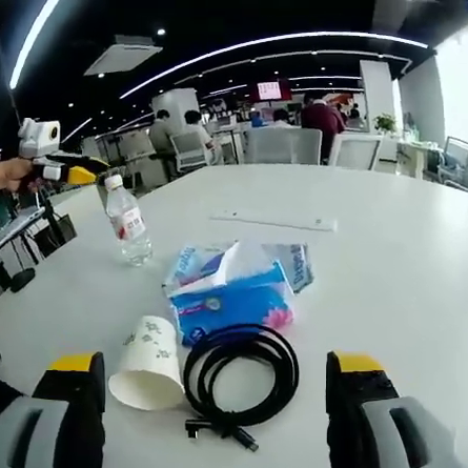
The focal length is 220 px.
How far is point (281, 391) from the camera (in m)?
0.171
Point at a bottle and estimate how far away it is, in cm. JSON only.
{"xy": [122, 209], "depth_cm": 36.9}
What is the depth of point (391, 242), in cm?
32.7
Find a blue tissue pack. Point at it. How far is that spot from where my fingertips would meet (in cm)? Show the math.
Where the fingertips would meet: at (227, 347), depth ≈ 12.8 cm
Blue tissue pack: at (237, 283), depth ≈ 24.8 cm
Forward = object depth - fingertip depth = 24.8 - 12.8 = 12.0 cm
Right of the fingertips ≈ 2.0 cm
Down from the fingertips ≈ -2.5 cm
Straight-line distance = sqrt(forward^2 + right^2 + down^2) = sqrt(12.0^2 + 2.0^2 + (-2.5)^2) = 12.4 cm
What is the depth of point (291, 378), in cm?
18.0
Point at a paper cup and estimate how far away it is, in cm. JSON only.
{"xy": [145, 383], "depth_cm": 16.8}
